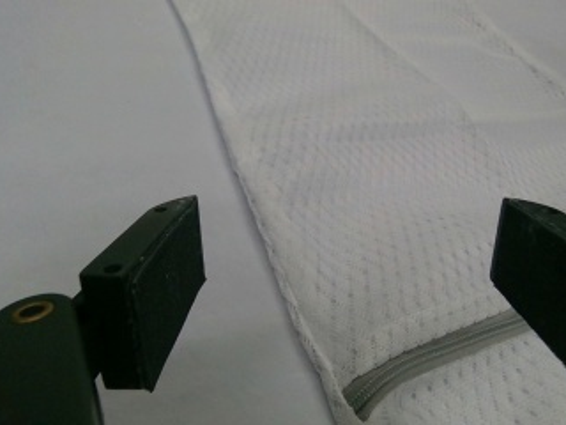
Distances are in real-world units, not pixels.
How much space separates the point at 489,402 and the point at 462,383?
1.1cm

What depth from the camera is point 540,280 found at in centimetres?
8.1

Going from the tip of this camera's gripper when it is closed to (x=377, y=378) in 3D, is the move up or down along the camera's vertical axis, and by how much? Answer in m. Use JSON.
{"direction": "down", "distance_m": 0.053}

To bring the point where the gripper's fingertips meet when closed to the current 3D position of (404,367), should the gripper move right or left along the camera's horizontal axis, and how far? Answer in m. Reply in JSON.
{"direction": "right", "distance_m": 0.028}

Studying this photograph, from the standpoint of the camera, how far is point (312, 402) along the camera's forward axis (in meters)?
0.133

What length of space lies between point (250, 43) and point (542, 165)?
0.213 metres

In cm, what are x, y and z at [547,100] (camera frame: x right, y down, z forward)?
(20.8, -8.8, 28.6)

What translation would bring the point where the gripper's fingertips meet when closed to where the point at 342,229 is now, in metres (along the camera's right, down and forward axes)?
(0.011, 0.000, 0.069)

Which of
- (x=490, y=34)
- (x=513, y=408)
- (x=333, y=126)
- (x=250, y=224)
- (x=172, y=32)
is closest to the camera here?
(x=513, y=408)

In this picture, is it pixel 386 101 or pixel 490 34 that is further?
pixel 490 34

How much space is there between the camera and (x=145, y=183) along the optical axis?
0.610 feet

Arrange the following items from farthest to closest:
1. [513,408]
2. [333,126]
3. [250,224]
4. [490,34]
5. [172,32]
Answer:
1. [490,34]
2. [172,32]
3. [333,126]
4. [250,224]
5. [513,408]

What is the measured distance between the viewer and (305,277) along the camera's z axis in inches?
6.42

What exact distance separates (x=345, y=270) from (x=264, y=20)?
0.745 feet

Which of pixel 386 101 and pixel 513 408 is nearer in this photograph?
pixel 513 408

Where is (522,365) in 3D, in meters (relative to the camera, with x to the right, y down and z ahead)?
(0.097, 0.062, 0.148)

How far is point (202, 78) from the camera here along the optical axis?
0.245 metres

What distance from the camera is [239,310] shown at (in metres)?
0.152

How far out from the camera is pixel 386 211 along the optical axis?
0.626 feet

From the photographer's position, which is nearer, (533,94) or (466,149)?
(466,149)

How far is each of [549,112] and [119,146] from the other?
0.970 ft

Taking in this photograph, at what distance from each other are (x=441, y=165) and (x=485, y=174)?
1.05 inches

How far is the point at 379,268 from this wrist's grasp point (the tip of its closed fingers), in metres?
0.065

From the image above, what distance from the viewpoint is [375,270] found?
169 millimetres

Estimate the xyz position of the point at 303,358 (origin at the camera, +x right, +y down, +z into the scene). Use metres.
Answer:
(0.008, 0.054, 0.143)

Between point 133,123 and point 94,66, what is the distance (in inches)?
2.34

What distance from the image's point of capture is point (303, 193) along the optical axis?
0.631 ft
